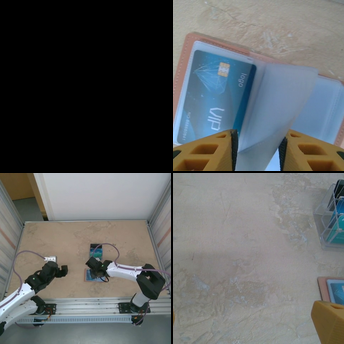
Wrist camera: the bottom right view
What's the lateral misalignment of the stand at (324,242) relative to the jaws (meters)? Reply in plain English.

Roughly 0.175 m right for the stand at (324,242).

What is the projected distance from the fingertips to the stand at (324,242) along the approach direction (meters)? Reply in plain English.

0.206 m along the approach axis.

